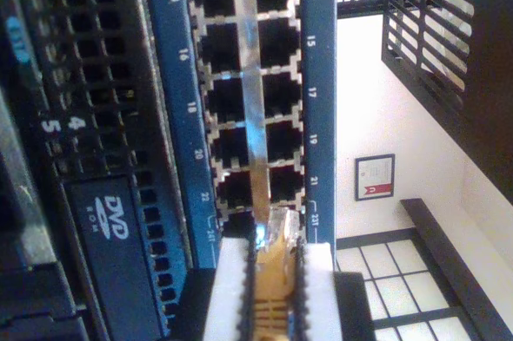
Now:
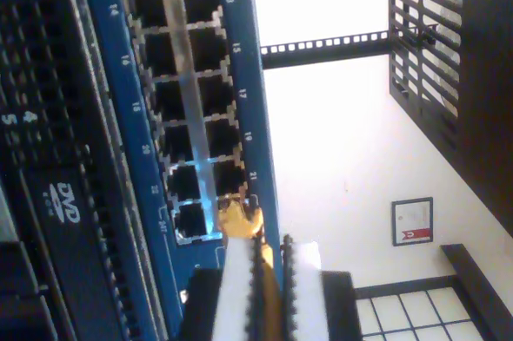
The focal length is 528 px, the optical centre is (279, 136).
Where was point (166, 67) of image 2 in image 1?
[228, 62]
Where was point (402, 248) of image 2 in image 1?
[363, 203]
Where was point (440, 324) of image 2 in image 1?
[399, 275]
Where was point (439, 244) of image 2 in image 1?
[399, 198]
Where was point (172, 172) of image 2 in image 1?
[224, 178]
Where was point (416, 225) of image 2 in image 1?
[378, 180]
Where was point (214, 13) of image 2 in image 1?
[289, 1]
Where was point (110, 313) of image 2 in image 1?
[154, 331]
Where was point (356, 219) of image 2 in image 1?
hidden
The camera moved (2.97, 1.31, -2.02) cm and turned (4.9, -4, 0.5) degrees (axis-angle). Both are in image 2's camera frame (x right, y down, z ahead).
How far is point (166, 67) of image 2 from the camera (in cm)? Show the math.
Match in image 1: (228, 62)
Lens distortion: small
With the camera's turn undone = (228, 62) rotated by (-4.9, 4, -0.5) degrees = (265, 108)
Shift in x = 265 - 166 = 99 px
Pixels from centre = 265 - 279 = -14 px
Depth = (focal length · move right - pixels from centre · move ahead) / shift = (528 · 2.97 - (-14) · (-2.02)) / 99 = (1568.16 - 28.28) / 99 = 1539.88 / 99 = 15.6 cm
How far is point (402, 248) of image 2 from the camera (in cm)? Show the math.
Match in image 1: (363, 203)
Lens distortion: small
With the camera's turn undone = (363, 203) rotated by (-4.9, 4, -0.5) degrees = (404, 250)
Shift in x = 404 - 402 = 2 px, too small to triangulate
Estimated depth ≈ 524.8 cm
